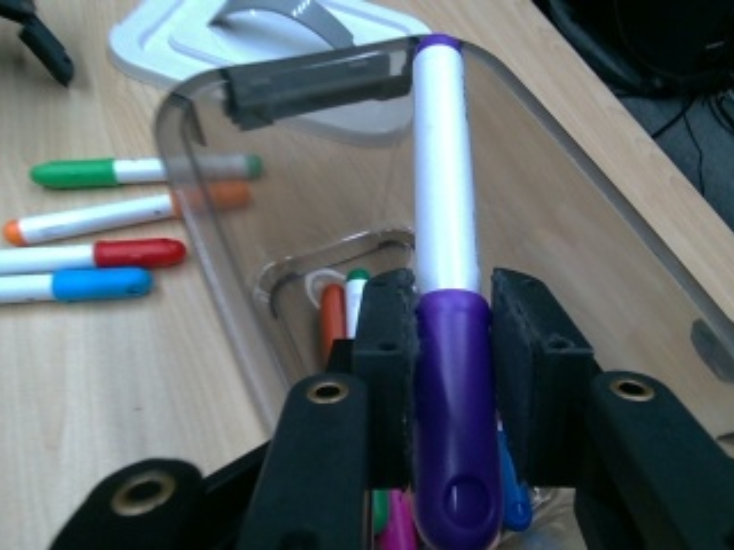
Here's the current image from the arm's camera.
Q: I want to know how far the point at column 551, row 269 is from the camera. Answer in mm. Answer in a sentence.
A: Measured from the camera, the point at column 551, row 269 is 252mm away.
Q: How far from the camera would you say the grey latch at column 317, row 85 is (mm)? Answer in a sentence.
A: Relative to the camera, the grey latch at column 317, row 85 sits at a depth of 235mm.
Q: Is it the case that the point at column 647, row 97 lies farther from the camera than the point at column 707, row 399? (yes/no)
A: yes
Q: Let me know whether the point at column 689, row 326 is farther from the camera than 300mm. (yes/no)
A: no
